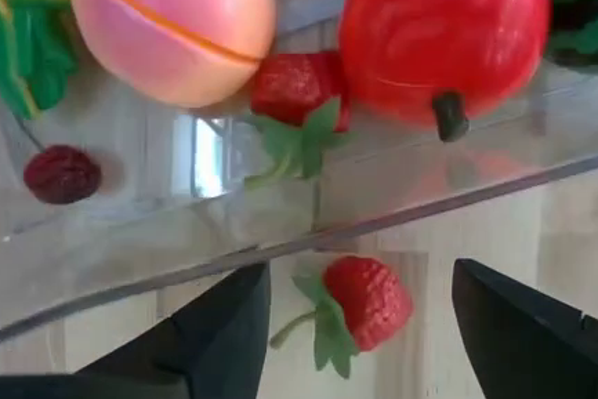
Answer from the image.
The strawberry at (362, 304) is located four centimetres from the end effector's fingertips.
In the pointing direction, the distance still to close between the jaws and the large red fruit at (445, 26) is two centimetres.
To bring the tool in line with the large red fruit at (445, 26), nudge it right.
